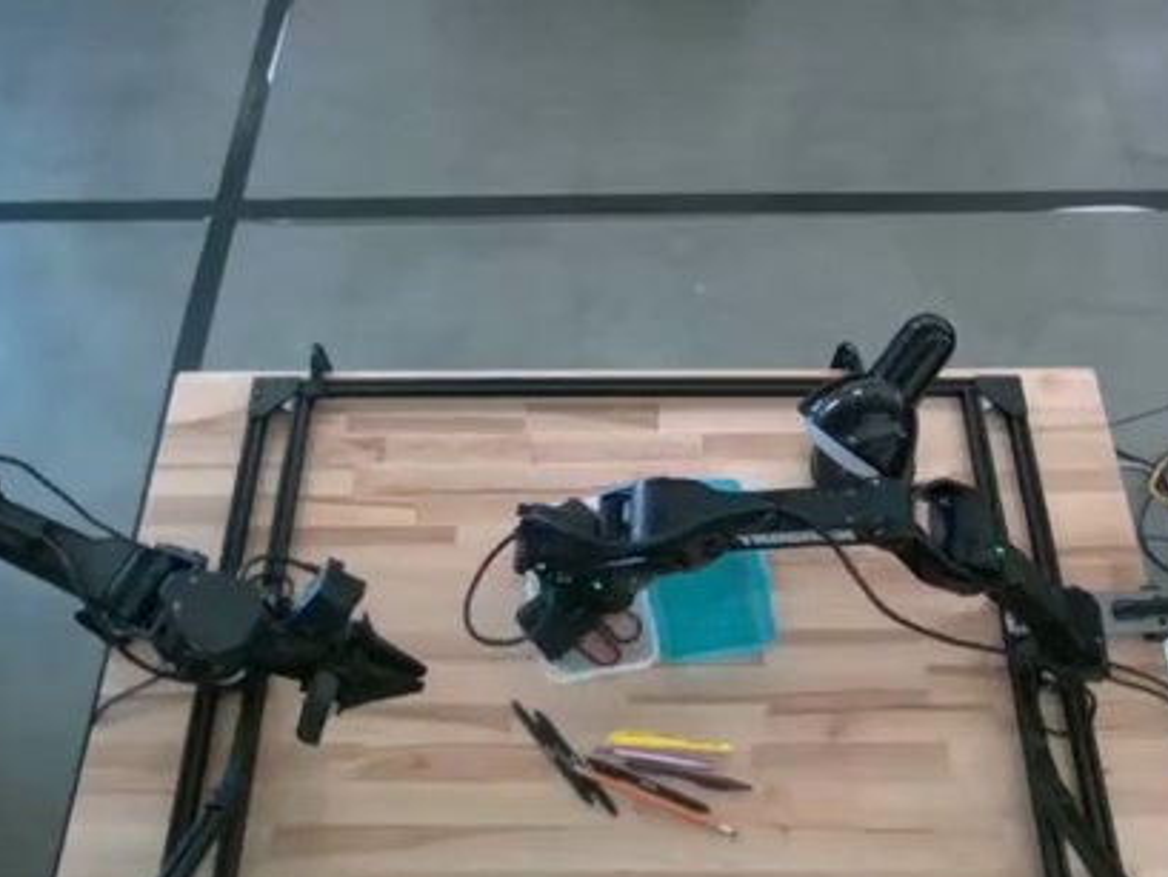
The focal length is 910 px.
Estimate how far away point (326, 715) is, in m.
0.735
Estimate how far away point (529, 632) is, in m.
0.874
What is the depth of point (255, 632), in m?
0.777
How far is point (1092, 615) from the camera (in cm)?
91.3
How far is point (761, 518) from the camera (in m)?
0.728
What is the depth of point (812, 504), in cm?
72.3
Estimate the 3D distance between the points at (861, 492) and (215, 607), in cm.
51.1
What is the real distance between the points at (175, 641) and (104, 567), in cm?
15.6
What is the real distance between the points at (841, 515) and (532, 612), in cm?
31.3
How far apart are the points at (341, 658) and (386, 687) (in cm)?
5.2
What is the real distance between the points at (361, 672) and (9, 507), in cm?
33.4
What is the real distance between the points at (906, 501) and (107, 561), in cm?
65.8
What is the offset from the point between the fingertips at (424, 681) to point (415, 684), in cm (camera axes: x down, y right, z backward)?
0.0, -0.4, 1.7
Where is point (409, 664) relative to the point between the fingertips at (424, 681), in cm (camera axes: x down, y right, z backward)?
-1.6, -1.3, -0.1
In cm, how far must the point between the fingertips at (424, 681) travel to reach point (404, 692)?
2.3
